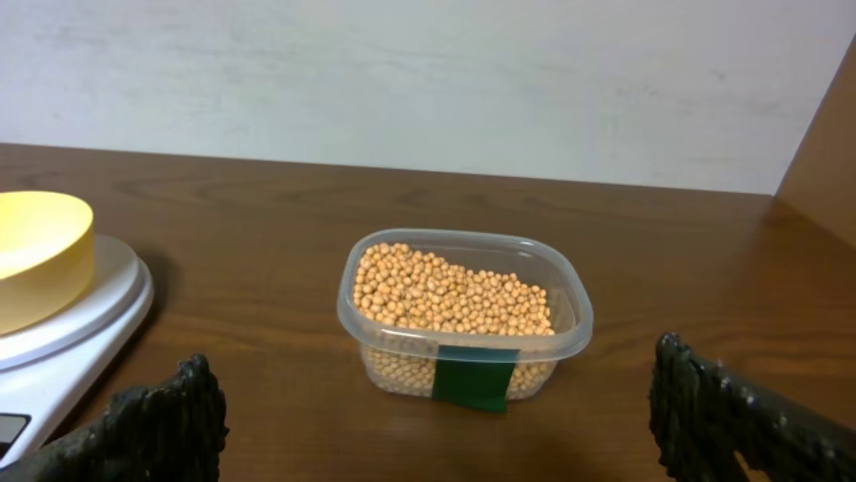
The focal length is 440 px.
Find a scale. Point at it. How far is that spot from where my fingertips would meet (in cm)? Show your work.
Where the fingertips would meet: pixel (423, 398), depth ≈ 9.5 cm
Scale: pixel (58, 354), depth ≈ 26.8 cm
Forward = object depth - fingertip depth = 26.8 - 9.5 = 17.3 cm
Right of the fingertips ≈ -22.8 cm
Down from the fingertips ≈ 3.7 cm
Distance = √(forward² + right² + down²) = √(17.3² + (-22.8)² + 3.7²) = 28.9 cm
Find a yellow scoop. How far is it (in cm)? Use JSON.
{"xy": [46, 218], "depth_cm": 31.0}
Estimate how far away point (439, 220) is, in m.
0.50
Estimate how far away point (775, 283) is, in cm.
44.9
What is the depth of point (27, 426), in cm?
23.0
